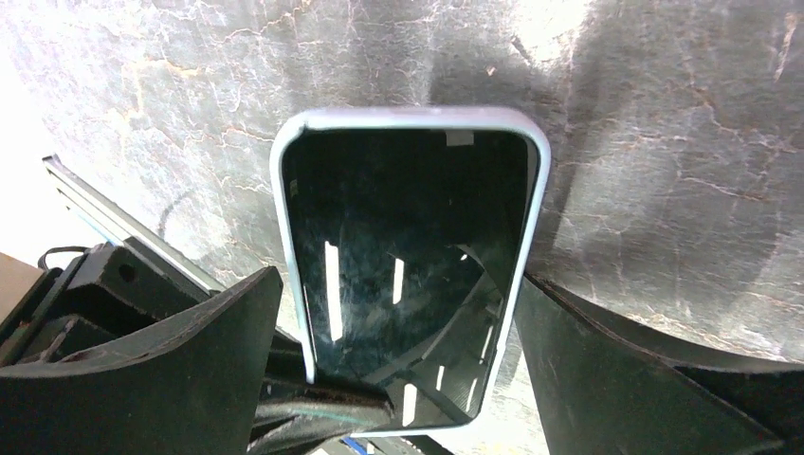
How much is the width of the object at [408, 275] in centimeters?
roughly 6.7 centimeters

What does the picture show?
A black gripper is around a shiny dark rectangular object with a silver rim and rounded corners, on a grey, cracked-looking surface.

Tell me the distance from the viewpoint to the object at [408, 275]. Measure in centimeters.
roughly 13.0 centimeters

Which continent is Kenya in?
Kenya is in Africa.

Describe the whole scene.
A glossy dark rectangular object with rounded corners and a pale metallic rim lies on a grey surface with brownish crack-like lines. Black gripper parts reach in from the lower left and lower right, on either side of it. Bright streaks of light reflect off its dark face.

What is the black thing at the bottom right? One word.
Gripper

